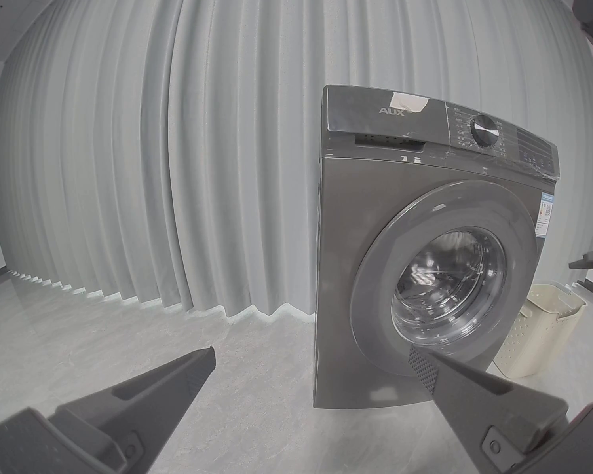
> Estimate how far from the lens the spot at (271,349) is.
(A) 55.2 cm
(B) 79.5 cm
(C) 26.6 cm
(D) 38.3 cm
B
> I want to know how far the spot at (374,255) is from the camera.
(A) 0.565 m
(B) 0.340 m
B
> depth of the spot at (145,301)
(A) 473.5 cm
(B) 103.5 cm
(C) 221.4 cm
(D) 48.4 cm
B
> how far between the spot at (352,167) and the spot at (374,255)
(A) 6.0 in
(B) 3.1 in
A
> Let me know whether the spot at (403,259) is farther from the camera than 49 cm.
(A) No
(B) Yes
A
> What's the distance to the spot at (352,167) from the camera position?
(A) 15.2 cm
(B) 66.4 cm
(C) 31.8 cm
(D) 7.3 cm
C
